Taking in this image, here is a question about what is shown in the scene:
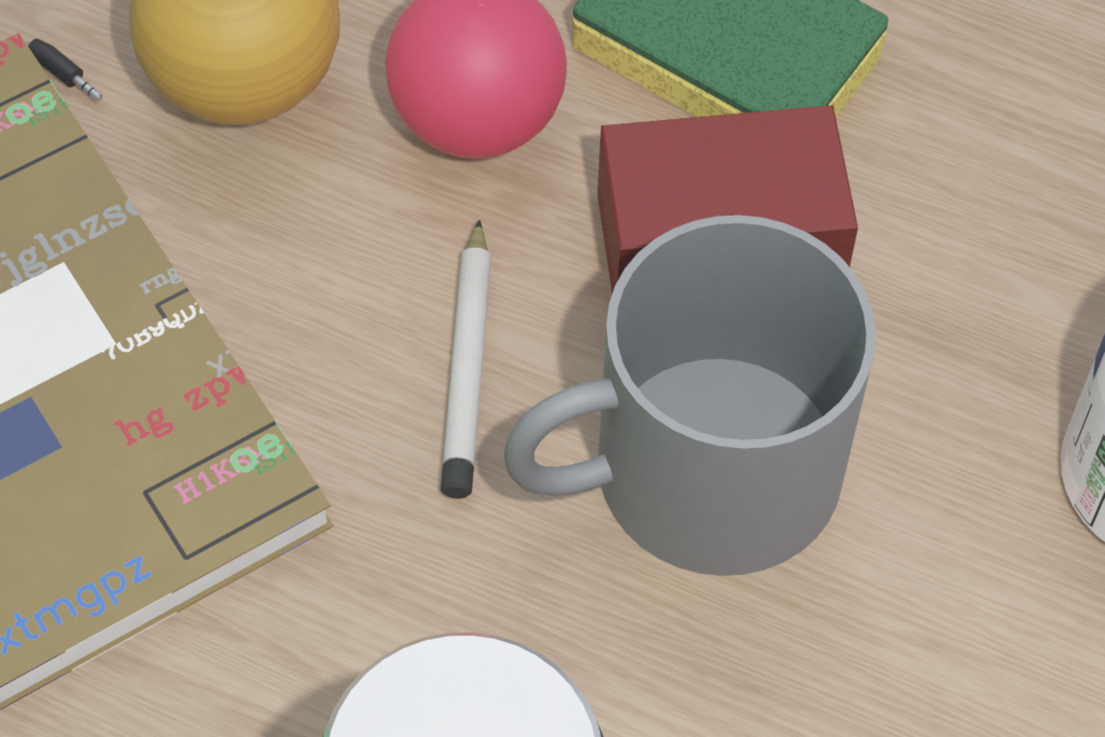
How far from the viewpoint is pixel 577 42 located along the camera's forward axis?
3.378ft

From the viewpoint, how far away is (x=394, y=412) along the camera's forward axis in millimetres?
958

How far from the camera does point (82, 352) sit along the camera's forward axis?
949 mm

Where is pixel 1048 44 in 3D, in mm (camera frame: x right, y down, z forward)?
(191, -125, 1041)

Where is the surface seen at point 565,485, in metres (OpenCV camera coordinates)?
(0.005, 0.040, 0.914)

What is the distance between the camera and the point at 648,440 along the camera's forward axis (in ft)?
2.842

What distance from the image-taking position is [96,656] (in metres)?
0.910

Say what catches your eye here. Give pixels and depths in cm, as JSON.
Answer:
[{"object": "ball", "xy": [476, 73], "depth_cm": 95.8}, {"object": "plug", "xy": [62, 67], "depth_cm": 101.8}]

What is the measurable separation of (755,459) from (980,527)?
12.4cm

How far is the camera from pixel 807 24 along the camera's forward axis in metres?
1.012

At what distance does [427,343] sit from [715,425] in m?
0.108

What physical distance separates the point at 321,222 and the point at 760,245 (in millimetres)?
184

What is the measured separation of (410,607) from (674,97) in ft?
0.748

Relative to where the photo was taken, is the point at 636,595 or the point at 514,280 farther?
the point at 514,280

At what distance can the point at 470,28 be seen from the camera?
95.9cm

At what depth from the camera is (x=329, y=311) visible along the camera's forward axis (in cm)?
97.8

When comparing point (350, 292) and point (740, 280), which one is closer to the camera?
point (740, 280)
